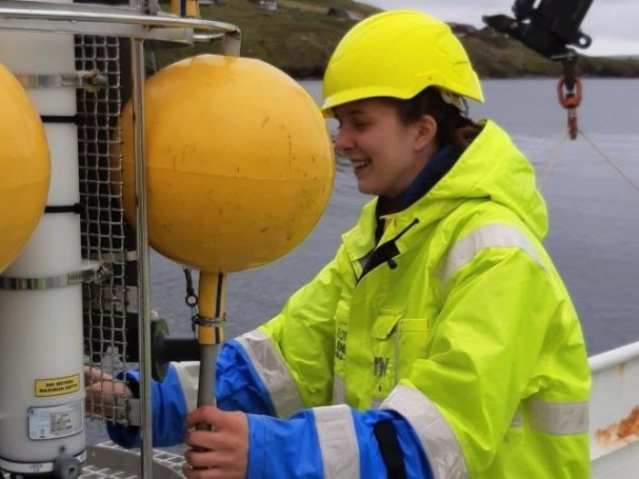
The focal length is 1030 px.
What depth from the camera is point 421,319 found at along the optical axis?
233cm

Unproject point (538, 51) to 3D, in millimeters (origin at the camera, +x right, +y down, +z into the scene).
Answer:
(700, -602, 3305)

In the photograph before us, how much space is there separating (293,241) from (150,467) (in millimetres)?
494

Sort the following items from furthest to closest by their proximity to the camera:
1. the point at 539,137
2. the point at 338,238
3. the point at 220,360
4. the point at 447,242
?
the point at 539,137, the point at 338,238, the point at 220,360, the point at 447,242

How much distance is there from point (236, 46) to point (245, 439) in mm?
738

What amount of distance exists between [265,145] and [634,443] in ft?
12.5

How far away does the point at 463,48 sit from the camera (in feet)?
8.51

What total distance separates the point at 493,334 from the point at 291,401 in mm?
818

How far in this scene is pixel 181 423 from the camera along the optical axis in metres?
2.51

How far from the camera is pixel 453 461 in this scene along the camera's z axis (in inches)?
82.3

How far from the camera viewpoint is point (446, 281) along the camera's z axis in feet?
7.50

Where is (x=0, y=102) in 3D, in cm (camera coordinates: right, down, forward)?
(-45, -19, 147)

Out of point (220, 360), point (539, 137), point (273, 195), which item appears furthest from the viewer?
point (539, 137)

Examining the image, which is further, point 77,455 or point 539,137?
point 539,137

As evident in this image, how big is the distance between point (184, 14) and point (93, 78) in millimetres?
237

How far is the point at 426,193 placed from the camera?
2.44 meters

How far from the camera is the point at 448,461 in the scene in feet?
6.84

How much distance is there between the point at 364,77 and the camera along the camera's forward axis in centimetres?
242

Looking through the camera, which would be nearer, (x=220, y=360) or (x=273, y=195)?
(x=273, y=195)

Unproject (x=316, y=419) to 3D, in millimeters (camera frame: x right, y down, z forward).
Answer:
(-6, 357, 2053)

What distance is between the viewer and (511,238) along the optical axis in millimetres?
2252

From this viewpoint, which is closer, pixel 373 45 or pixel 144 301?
pixel 144 301

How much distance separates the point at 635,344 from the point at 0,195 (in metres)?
4.08
